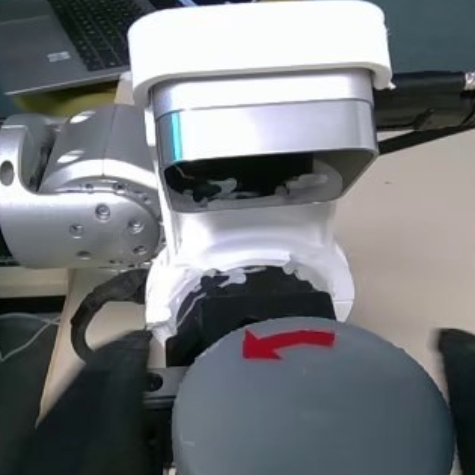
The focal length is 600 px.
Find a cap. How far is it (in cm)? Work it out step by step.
Position in the image: (312, 435)
Endpoints: (174, 444), (453, 444)
Apparent span = 453 - 174 = 279 px
Actual span ≈ 5.1 cm
Depth = focal length * actual span / apparent span = 600 * 5.1 / 279 = 11.0 cm
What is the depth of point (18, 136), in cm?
21.7
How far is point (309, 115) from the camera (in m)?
0.13
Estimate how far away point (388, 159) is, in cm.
50.2
